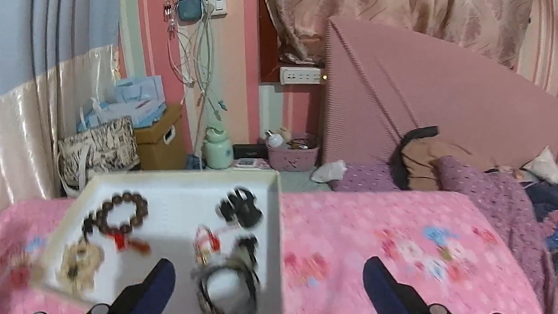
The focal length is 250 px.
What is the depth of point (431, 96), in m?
0.774
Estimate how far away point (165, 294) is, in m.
0.095
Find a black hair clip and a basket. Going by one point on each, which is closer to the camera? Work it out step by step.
Black hair clip: pixel (238, 206), depth ≈ 31.6 cm
Basket: pixel (283, 159), depth ≈ 93.0 cm
Compare the depths: 31.6 < 93.0
Closer: black hair clip
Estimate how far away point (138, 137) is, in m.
0.687
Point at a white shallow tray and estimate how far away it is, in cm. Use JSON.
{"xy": [182, 199], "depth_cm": 37.1}
